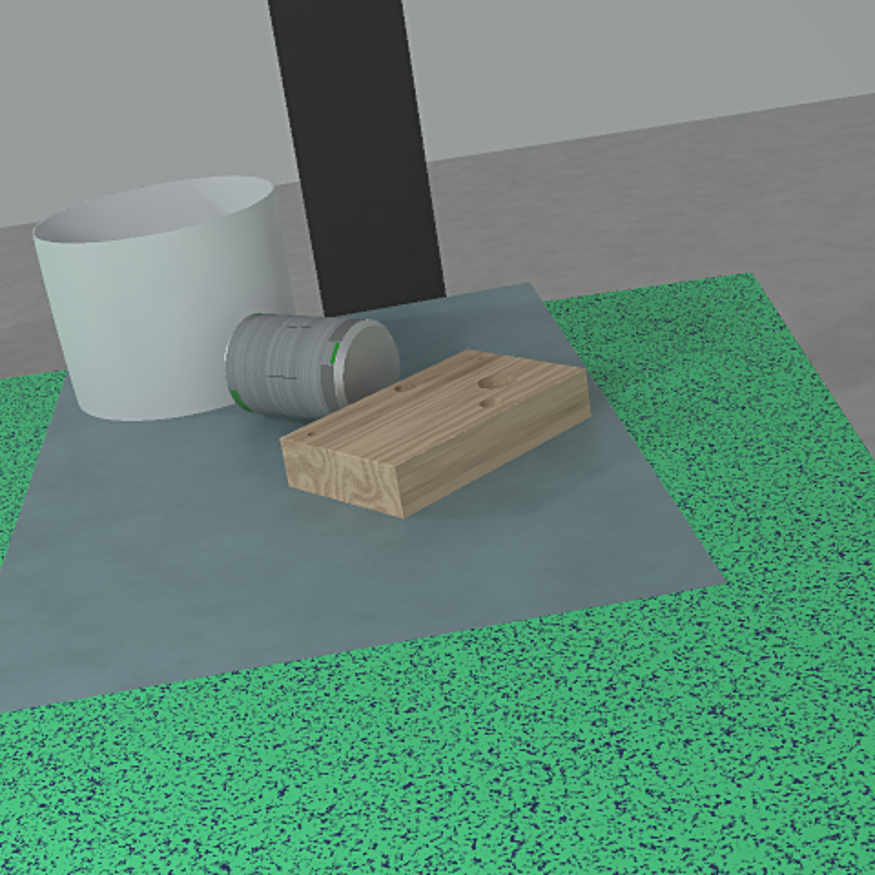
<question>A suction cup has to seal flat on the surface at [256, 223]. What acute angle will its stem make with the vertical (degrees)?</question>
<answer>90°</answer>
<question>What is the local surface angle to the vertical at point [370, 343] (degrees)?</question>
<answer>0°</answer>
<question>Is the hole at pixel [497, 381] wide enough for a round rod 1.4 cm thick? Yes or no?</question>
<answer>yes</answer>
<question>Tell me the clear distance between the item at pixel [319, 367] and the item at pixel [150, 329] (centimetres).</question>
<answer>2.2 cm</answer>
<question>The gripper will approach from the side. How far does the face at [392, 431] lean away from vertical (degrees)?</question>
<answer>90°</answer>
